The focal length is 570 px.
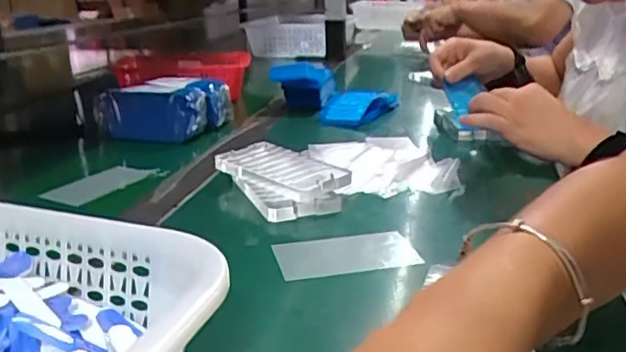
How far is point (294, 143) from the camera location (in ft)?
2.534

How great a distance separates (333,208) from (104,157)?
0.359 metres

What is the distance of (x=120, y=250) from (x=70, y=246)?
29mm

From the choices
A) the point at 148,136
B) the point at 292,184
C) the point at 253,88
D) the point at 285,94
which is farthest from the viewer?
the point at 253,88

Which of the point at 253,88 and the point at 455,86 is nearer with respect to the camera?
the point at 455,86

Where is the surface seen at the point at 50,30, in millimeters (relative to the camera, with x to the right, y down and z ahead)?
(-1179, -653, 2580)

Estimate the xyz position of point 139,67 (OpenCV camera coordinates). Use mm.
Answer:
(-267, -167, 886)

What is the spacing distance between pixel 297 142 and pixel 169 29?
1.579 m

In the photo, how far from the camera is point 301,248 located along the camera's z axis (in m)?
0.443

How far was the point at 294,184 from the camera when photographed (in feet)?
1.691

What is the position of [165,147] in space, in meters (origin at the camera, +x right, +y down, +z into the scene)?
(-0.187, -0.036, 0.726)

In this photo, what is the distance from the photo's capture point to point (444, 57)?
0.779 meters

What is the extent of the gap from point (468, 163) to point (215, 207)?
27.6cm

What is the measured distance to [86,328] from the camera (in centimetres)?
26.4

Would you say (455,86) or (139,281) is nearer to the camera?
(139,281)

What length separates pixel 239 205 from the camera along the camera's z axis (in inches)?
20.96

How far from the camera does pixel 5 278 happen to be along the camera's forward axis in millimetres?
286

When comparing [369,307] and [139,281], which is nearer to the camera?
[139,281]

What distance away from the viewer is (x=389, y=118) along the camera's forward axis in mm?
843

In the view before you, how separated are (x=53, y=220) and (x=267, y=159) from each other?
280 mm

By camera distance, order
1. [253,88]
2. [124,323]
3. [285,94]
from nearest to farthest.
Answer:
[124,323], [285,94], [253,88]

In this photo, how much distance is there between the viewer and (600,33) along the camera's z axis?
72.6 cm

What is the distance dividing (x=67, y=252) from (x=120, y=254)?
0.103 feet
